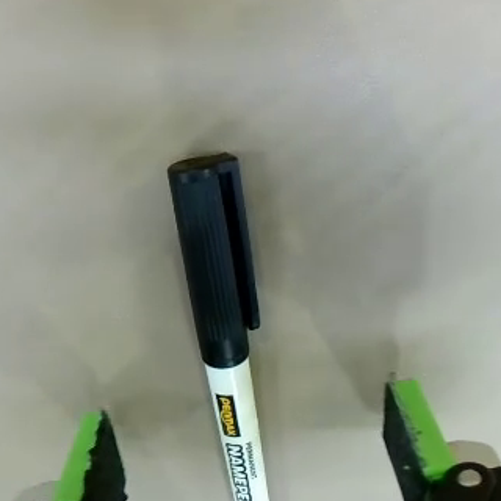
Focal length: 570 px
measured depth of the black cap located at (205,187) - 12 cm
